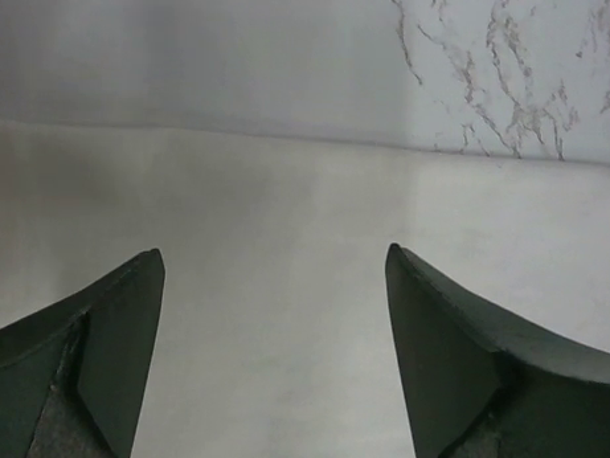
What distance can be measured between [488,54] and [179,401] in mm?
173

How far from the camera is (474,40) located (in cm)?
19.7

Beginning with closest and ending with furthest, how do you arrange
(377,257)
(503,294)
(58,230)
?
(58,230), (377,257), (503,294)

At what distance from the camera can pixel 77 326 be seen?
90 millimetres

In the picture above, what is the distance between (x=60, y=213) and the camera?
0.518ft

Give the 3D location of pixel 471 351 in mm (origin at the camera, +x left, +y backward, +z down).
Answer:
(-27, -87, 20)

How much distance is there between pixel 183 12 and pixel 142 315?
0.315 ft

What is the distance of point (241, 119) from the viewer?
6.78 inches

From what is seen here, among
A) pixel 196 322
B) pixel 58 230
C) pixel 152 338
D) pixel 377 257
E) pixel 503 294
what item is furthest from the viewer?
pixel 503 294

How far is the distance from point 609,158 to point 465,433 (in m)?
0.19

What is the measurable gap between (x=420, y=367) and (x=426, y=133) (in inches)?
4.19

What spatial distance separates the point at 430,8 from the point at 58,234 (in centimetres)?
15.2

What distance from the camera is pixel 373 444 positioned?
0.706 feet

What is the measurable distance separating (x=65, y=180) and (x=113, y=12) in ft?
0.18

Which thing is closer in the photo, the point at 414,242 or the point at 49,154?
the point at 49,154

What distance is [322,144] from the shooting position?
0.18 meters

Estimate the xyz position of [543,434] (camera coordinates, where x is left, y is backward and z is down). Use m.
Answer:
(-0.029, -0.065, 0.025)

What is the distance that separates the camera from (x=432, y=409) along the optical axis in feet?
0.36

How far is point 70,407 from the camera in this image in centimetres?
8.5

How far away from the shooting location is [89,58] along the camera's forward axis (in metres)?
0.15

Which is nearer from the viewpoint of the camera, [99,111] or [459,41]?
[99,111]

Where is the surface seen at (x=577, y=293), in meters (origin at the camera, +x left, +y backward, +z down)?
(-0.121, -0.238, 0.028)

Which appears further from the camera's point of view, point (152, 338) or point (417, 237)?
point (417, 237)
